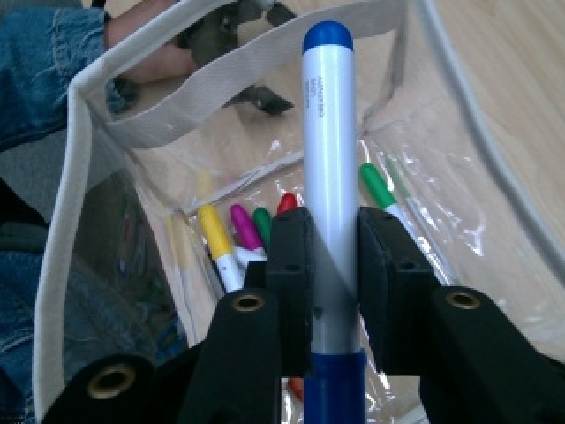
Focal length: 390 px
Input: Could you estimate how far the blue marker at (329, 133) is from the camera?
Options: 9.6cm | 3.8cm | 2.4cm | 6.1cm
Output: 9.6cm
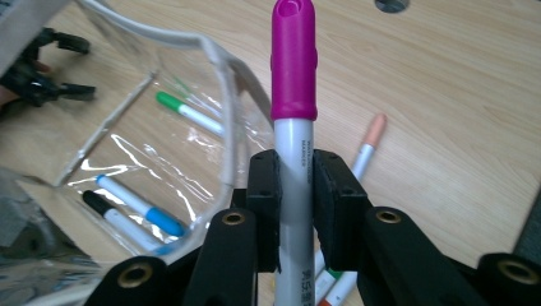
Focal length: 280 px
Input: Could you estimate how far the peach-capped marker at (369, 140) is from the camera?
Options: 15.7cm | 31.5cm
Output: 31.5cm
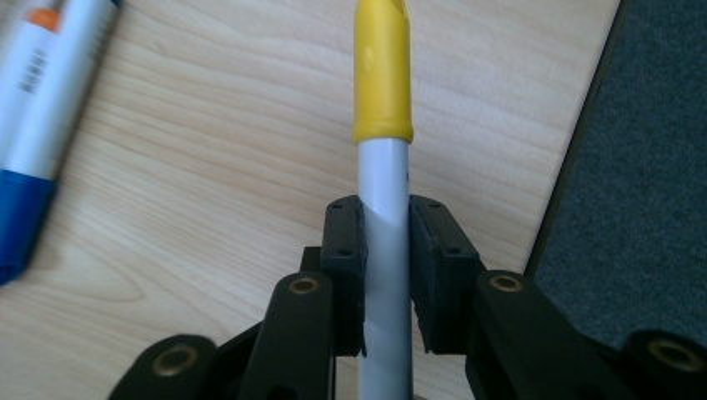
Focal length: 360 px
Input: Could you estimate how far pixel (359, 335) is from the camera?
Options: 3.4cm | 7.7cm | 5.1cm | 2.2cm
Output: 7.7cm
